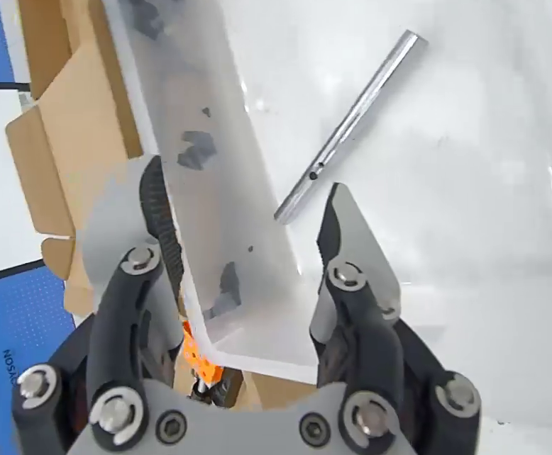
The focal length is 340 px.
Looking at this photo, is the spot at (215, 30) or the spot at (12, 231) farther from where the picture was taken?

the spot at (12, 231)

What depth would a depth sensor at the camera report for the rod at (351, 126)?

210 mm

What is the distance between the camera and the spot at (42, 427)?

65 mm

